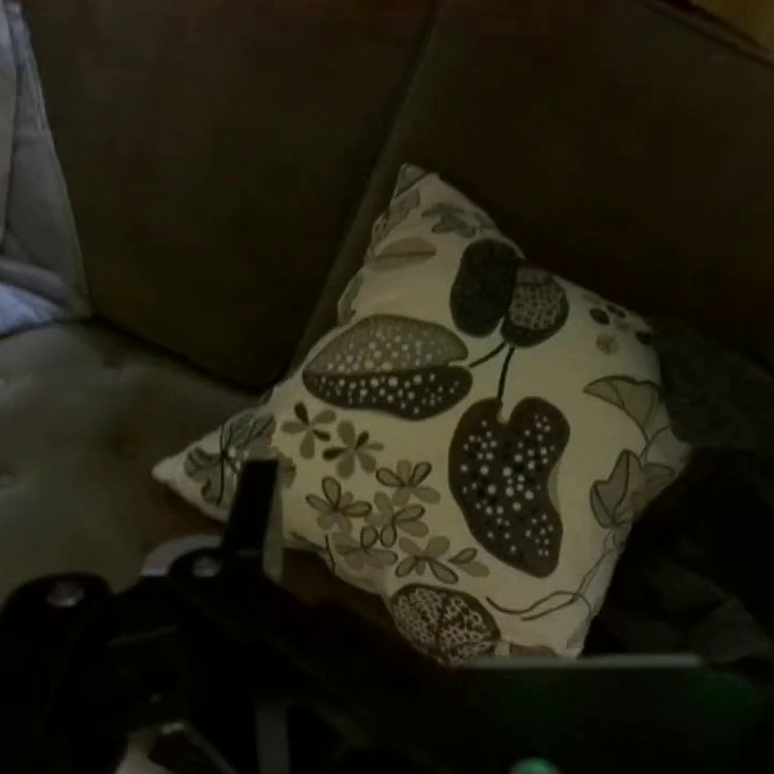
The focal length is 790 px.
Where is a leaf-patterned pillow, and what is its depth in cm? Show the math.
Pixel: (464, 431)
Opposite edges: (351, 582), (563, 279)
Span in the image = sqrt((563 - 351)^2 + (582 - 279)^2) = 370 px
Actual span ≈ 32.9 cm
Depth = focal length * actual span / span in the image = 790 * 32.9 / 370 = 70.2 cm
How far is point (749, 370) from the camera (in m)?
0.643
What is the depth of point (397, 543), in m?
0.666
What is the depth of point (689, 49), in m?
0.728
